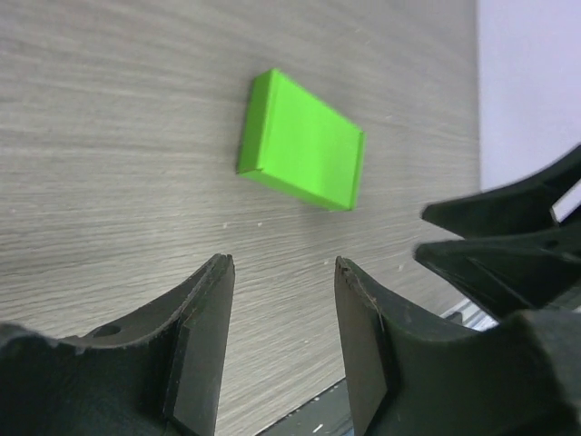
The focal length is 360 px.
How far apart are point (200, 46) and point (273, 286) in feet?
0.636

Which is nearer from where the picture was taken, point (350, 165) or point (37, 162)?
point (37, 162)

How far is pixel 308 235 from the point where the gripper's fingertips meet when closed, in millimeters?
187

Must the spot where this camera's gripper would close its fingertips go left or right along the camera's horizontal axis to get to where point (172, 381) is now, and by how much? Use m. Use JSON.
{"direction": "left", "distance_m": 0.021}

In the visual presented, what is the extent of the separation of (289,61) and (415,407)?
1.017ft

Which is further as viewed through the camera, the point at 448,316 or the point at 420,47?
the point at 448,316

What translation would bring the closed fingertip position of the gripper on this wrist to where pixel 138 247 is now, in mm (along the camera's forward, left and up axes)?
(72, 92, 1)

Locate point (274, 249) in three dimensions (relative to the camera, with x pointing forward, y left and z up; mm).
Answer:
(305, 14, -25)

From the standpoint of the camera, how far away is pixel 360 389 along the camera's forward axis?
0.096m

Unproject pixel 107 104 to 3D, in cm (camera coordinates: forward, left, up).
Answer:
(20.7, 10.8, 6.8)

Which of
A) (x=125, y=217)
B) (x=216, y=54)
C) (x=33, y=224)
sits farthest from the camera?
(x=216, y=54)

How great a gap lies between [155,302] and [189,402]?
1.03 inches

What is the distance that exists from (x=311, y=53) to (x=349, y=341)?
30.2 centimetres

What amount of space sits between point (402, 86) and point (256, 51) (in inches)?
10.11

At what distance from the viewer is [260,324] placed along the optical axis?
0.964 ft

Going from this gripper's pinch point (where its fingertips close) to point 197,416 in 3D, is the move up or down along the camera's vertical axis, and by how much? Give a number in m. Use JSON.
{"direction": "down", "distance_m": 0.031}

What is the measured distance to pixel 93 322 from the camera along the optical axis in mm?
202

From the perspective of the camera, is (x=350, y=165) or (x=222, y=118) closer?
(x=222, y=118)

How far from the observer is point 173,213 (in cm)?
23.8

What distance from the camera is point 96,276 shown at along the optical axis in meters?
0.203

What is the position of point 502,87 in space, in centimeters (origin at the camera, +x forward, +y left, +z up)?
(71.0, -42.5, 26.6)

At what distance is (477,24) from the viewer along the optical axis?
0.701 m

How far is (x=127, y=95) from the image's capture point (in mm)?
216

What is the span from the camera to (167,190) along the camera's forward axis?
0.235 metres

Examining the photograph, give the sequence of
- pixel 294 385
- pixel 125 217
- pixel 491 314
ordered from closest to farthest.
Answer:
pixel 125 217 → pixel 491 314 → pixel 294 385

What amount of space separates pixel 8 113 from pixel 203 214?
0.399 ft

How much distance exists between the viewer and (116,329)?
7.3 centimetres
